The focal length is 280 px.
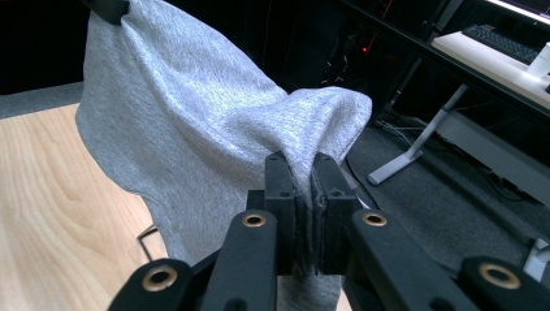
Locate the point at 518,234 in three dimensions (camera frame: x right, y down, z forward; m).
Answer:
(1.277, 0.417, 1.481)

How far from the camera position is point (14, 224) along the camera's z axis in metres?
0.359

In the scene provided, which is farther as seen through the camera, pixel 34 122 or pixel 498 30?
pixel 498 30

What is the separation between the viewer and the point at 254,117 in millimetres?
138

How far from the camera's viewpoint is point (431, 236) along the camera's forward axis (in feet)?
4.397

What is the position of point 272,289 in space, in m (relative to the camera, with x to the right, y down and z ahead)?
(0.000, 0.024, 0.051)

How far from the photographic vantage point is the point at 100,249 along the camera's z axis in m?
0.363

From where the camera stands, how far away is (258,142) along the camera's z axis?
5.14 inches

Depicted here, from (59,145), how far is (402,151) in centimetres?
172.0

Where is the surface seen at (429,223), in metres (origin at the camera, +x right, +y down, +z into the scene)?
(0.767, 0.335, 1.398)

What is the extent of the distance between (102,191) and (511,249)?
1786 millimetres

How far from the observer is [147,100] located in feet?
0.609

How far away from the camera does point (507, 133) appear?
4.721 feet

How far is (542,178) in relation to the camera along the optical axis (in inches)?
49.15

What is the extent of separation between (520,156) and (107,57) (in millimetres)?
1651

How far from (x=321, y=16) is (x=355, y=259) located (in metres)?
1.604

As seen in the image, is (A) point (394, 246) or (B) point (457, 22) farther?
(B) point (457, 22)

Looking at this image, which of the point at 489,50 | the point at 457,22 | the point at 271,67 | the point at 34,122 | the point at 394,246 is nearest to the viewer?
the point at 394,246

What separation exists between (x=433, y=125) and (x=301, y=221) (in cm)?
160.7

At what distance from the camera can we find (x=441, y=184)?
1.618 m

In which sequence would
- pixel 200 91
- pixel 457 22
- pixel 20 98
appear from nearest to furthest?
pixel 200 91 → pixel 20 98 → pixel 457 22

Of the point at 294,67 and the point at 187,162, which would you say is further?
the point at 294,67

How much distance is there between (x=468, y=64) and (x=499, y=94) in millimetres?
161
